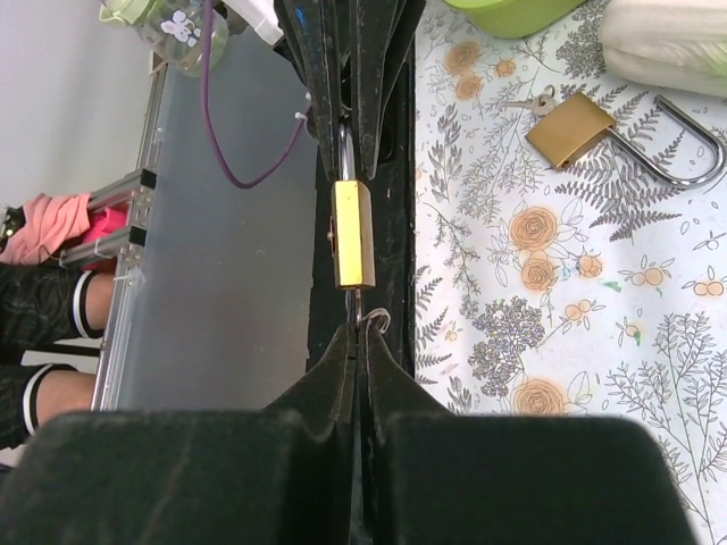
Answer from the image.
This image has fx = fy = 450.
- Find the difference in distance from the camera, pixel x=155, y=235 versus pixel x=325, y=119.
- The extra depth of pixel x=155, y=235 over pixel x=325, y=119 is 604 millimeters.
- Distance from pixel x=155, y=235 to pixel x=535, y=114?
- Going straight from pixel x=535, y=114 to pixel x=155, y=235 covers 614 millimeters.
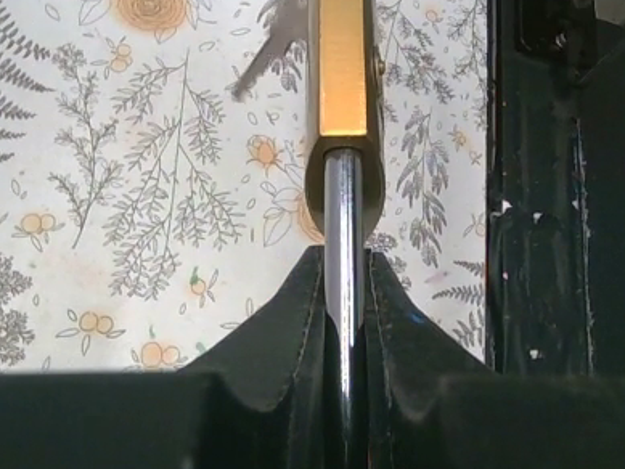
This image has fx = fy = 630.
- Find the difference in distance from the camera, pixel x=63, y=227 versus pixel x=310, y=355.
- The extra depth of pixel x=63, y=227 over pixel x=310, y=355 is 256 millimeters.
- Distance from pixel x=569, y=288 to pixel x=457, y=246?
- Going straight from pixel x=457, y=246 to pixel x=569, y=288 covers 87 millimeters.
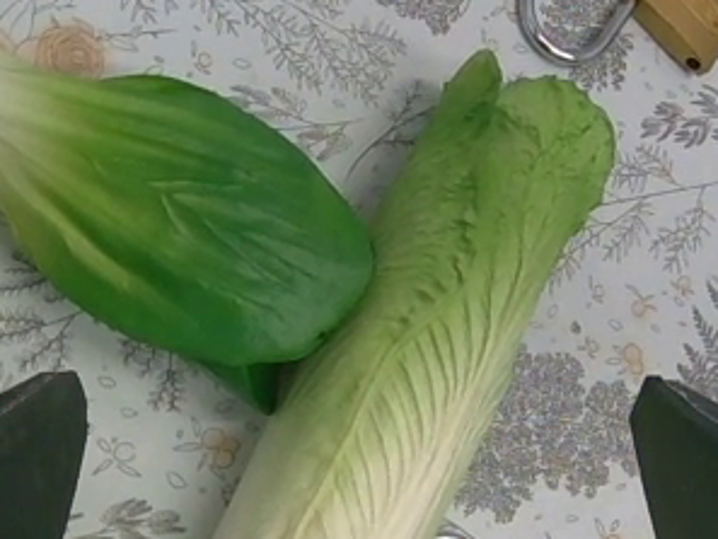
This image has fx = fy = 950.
- Distance from pixel x=419, y=269 to pixel x=687, y=530?
- Going straight from pixel x=687, y=530 to pixel x=419, y=269 covers 246 millimeters.
